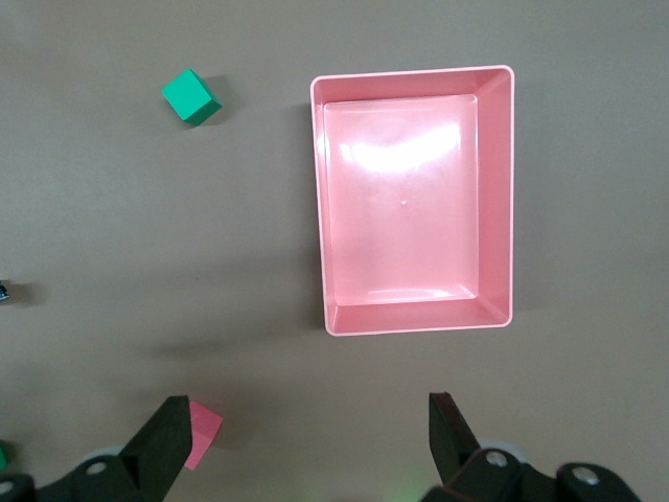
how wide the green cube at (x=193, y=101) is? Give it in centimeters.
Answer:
That'd be about 5.3 centimeters.
